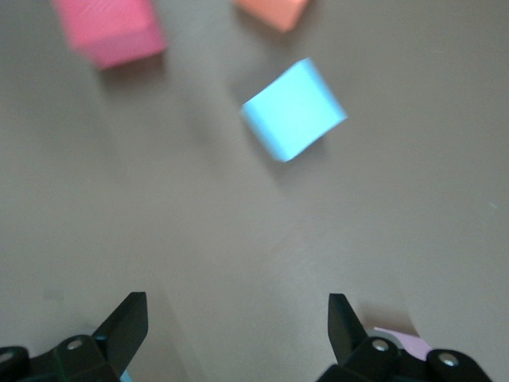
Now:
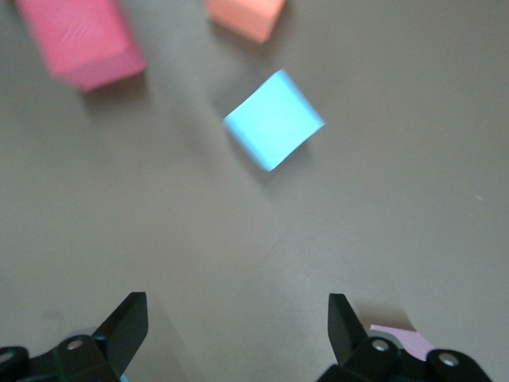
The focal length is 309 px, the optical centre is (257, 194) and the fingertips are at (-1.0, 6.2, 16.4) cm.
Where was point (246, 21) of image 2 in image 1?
[272, 7]
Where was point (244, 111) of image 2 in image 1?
[264, 98]
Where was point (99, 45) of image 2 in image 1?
[120, 20]
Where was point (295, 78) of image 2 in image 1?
[319, 68]
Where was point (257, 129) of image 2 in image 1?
[276, 117]
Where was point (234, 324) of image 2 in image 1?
[236, 318]
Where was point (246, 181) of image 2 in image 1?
[259, 172]
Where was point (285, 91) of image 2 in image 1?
[307, 80]
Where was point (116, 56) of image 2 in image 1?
[137, 33]
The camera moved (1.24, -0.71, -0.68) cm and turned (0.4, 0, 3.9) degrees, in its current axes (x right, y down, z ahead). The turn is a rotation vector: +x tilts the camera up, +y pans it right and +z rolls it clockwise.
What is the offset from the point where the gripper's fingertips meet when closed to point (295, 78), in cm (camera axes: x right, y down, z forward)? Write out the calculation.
Same point in image 1: (319, 68)
Lens distortion: small, but the point shifts too little to triangulate reliably
Estimated depth ≈ 31.7 cm
Right of the camera = (x - centre x) · depth / focal length = (295 - 257) · 31.7 / 309 = 3.9 cm
Down from the camera = (y - centre y) · depth / focal length = (78 - 194) · 31.7 / 309 = -11.9 cm
From the fingertips = (right, down, depth) - fingertips = (3.9, -11.9, 31.7) - (-1.0, 6.2, 16.4) = (4.9, -18.1, 15.3) cm
Would closing now pinch that exact spot? no
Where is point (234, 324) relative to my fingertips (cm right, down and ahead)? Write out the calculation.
Same point in image 1: (236, 318)
Lens distortion: small, but the point shifts too little to triangulate reliably
Estimated depth ≈ 34.2 cm
Right of the camera = (x - centre x) · depth / focal length = (234 - 257) · 34.2 / 309 = -2.5 cm
Down from the camera = (y - centre y) · depth / focal length = (324 - 194) · 34.2 / 309 = 14.4 cm
From the fingertips = (right, down, depth) - fingertips = (-2.5, 14.4, 34.2) - (-1.0, 6.2, 16.4) = (-1.5, 8.2, 17.8) cm
Would closing now pinch that exact spot? no
